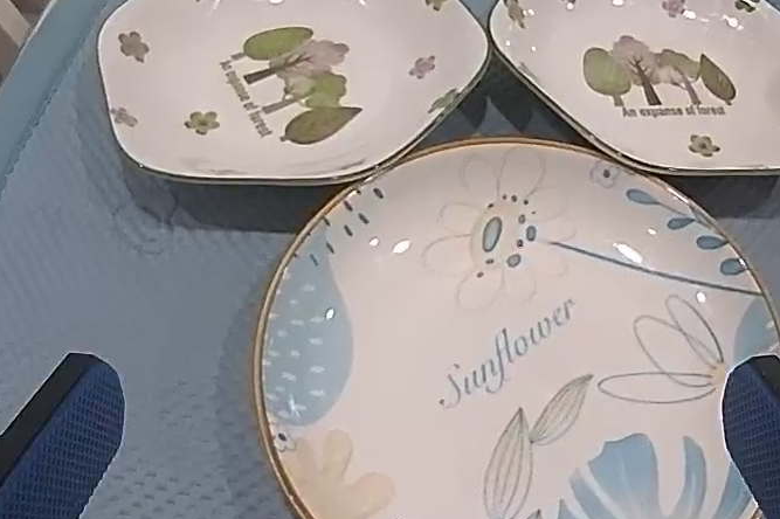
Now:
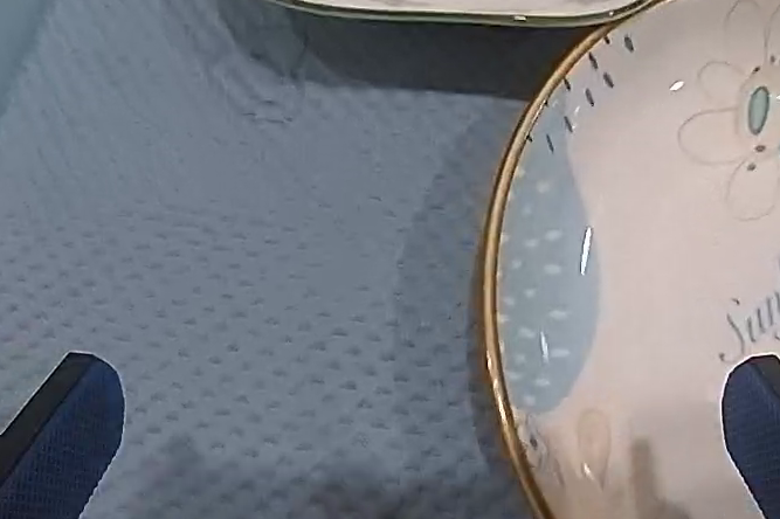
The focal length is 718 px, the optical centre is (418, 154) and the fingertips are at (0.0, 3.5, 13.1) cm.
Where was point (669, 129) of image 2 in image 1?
[414, 251]
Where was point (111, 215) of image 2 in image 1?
[39, 320]
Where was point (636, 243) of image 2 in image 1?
[380, 326]
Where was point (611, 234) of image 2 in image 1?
[362, 320]
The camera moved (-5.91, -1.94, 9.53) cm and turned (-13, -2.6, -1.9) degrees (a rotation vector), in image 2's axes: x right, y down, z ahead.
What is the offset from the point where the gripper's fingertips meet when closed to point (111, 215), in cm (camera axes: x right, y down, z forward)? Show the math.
In image 1: (39, 320)
Lens distortion: too large to triangulate
Depth by eye: about 18.1 cm
Right of the camera: about -8.3 cm
Down from the camera: about 1.7 cm
From the fingertips = (right, down, depth) - fingertips = (-8.3, 1.7, 18.1) - (0.0, 3.5, 13.1) = (-8.3, -1.8, 5.0) cm
Between the fingers? no
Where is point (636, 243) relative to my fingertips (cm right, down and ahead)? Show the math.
In image 1: (380, 326)
Lens distortion: small
With the camera's turn undone = (380, 326) rotated by (13, 2.6, 1.9) degrees = (410, 159)
Disparity in x = 410 - 636 = -226 px
Pixels from centre = 410 - 418 = -8 px
Depth = (focal length * move right - pixels from centre * move ahead) / disparity = (718 * (-5.91) - (-8) * 9.53) / (-226) = (-4243.38 - (-76.24)) / (-226) = -4167.14 / (-226) = 18.4 cm
Right of the camera: about 5.8 cm
Down from the camera: about 2.4 cm
From the fingertips = (right, down, depth) - fingertips = (5.8, 2.4, 18.4) - (0.0, 3.5, 13.1) = (5.8, -1.1, 5.3) cm
Between the fingers? no
